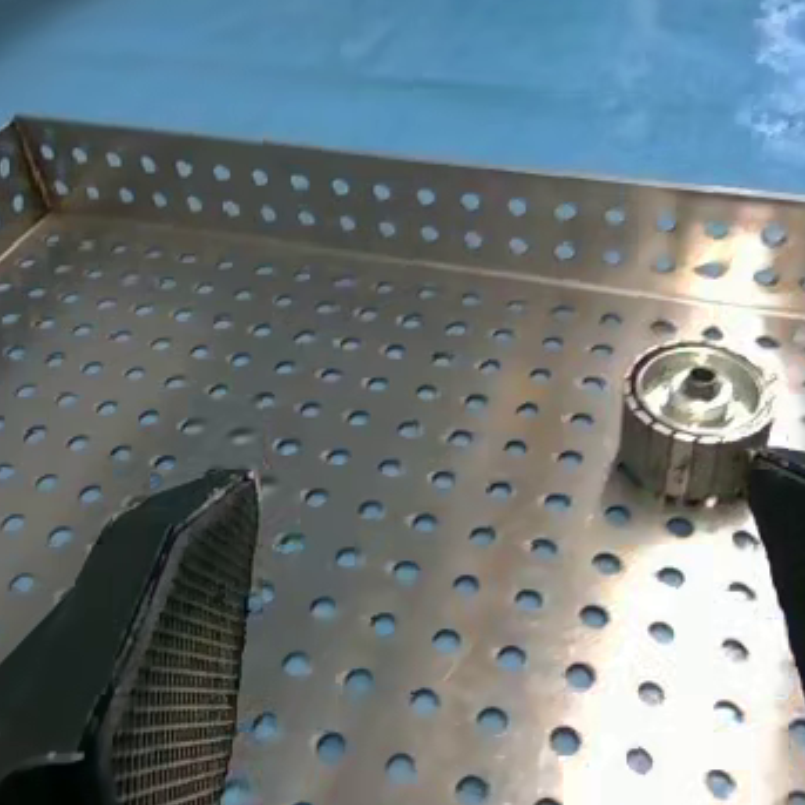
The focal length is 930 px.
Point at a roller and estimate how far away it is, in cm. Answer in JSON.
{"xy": [695, 418], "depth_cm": 21.3}
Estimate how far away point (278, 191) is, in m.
0.308
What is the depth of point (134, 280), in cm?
30.9
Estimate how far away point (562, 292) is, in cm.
28.9
